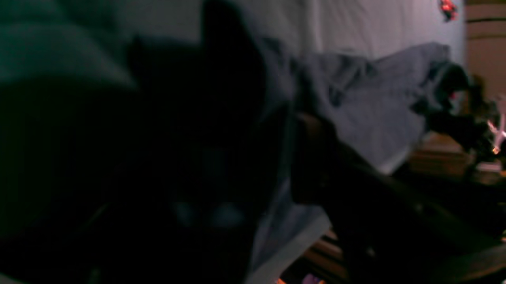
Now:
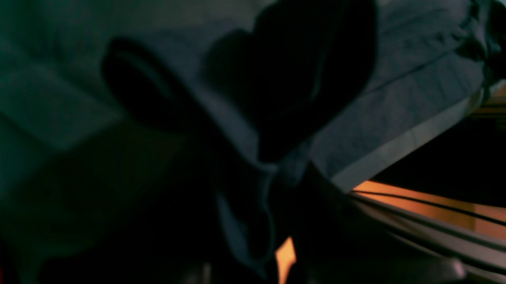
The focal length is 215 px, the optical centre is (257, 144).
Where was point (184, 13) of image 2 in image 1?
out of view
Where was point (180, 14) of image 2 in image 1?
out of view
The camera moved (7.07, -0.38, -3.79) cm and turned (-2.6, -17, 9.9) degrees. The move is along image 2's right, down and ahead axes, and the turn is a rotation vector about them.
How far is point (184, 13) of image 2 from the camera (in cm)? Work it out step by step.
Match in image 1: out of view, so can't triangulate
Depth: about 13.2 cm
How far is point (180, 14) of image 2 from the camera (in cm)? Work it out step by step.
Match in image 1: out of view, so can't triangulate
Depth: about 13.1 cm
